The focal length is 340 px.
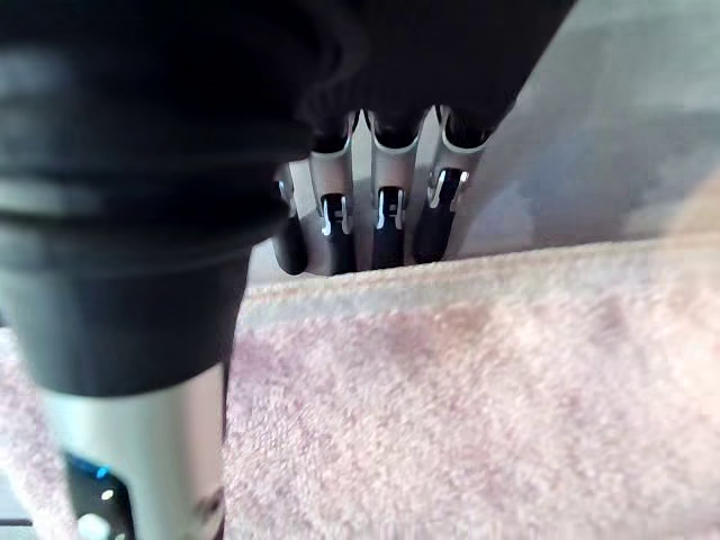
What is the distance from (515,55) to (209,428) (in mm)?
99

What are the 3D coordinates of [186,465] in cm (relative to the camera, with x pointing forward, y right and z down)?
(6.9, -3.3, 3.7)

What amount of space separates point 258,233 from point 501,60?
61mm

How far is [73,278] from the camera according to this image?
4.8cm

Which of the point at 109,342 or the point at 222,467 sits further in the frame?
the point at 222,467

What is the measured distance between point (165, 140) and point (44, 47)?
1.4 centimetres

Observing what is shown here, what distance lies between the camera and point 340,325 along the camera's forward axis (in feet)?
0.45

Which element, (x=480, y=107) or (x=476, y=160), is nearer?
(x=480, y=107)

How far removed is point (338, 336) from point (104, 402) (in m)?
0.09

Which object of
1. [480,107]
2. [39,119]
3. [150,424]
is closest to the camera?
[39,119]

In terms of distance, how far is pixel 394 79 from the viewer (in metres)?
0.07

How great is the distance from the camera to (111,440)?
0.06 metres

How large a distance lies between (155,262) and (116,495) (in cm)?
4.8

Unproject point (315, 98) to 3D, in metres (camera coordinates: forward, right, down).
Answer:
(0.063, -0.006, -0.034)

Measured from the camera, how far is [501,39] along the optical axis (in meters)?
0.07

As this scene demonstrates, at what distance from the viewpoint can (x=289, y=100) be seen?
0.06 m

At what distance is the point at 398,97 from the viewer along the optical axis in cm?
7.4

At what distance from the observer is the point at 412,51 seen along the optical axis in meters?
0.06

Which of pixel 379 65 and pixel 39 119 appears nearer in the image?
pixel 39 119

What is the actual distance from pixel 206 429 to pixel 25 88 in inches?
2.42

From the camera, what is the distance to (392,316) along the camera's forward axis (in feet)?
0.44

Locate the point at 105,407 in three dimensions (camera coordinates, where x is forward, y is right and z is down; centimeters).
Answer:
(5.8, -4.1, 2.1)

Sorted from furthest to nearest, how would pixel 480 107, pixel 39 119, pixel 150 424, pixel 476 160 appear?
pixel 476 160 → pixel 480 107 → pixel 150 424 → pixel 39 119
